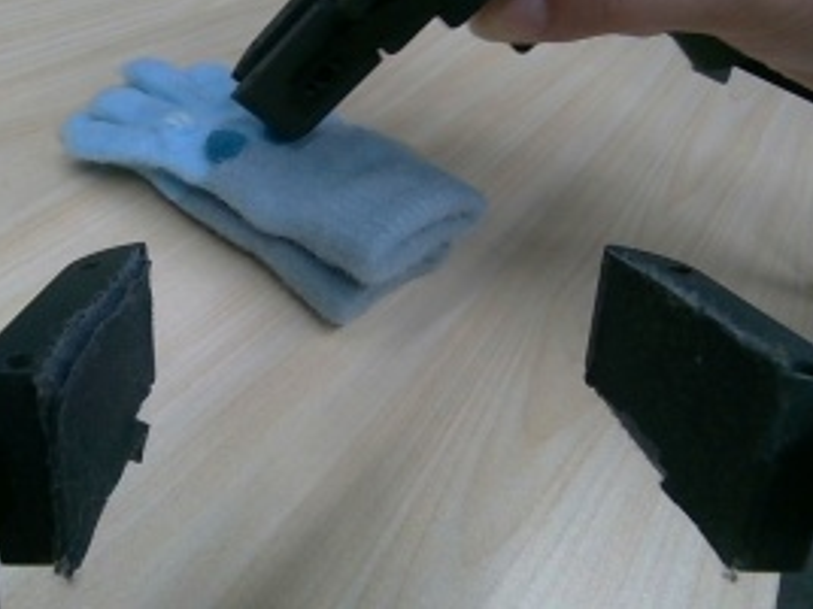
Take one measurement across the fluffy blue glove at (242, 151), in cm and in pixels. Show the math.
True size: about 13.0 cm
Edges: (124, 75), (427, 271)
Size in pixels = sqrt((427 - 124)^2 + (271 - 75)^2) = 361 px
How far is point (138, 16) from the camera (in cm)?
29.7
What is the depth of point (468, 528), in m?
0.158
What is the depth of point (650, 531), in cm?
16.7
